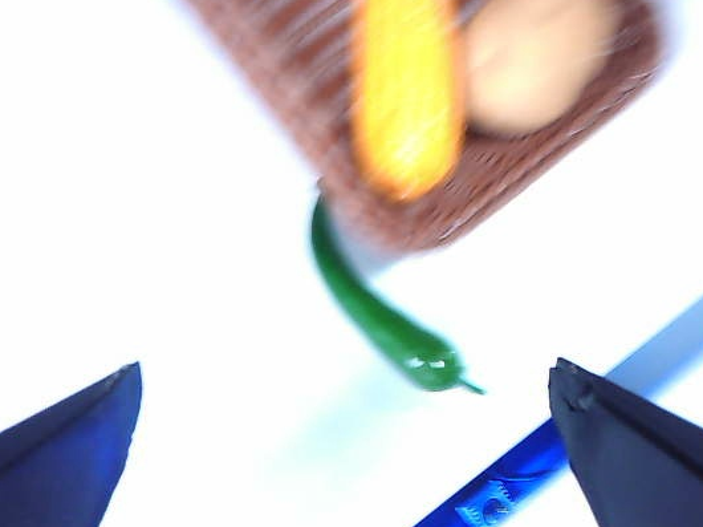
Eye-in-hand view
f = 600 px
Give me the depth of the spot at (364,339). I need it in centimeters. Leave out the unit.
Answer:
38.0
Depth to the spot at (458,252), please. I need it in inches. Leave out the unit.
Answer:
15.4
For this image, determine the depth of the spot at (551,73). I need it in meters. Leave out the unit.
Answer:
0.301
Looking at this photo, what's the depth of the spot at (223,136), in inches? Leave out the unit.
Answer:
16.5
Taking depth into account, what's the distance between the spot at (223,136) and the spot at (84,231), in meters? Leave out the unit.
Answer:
0.114
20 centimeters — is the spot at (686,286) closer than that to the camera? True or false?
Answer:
False.
